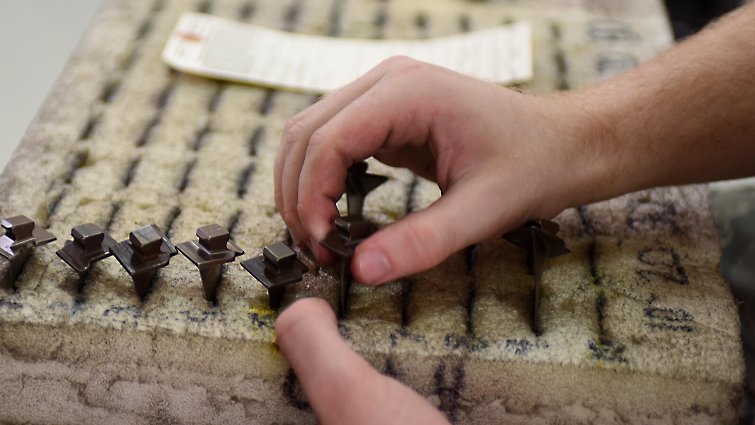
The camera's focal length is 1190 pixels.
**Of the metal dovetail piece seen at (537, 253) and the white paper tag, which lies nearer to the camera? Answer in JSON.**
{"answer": "metal dovetail piece"}

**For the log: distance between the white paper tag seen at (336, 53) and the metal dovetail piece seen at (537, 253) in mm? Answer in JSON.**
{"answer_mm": 180}

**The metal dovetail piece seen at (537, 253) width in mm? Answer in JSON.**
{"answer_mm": 22}

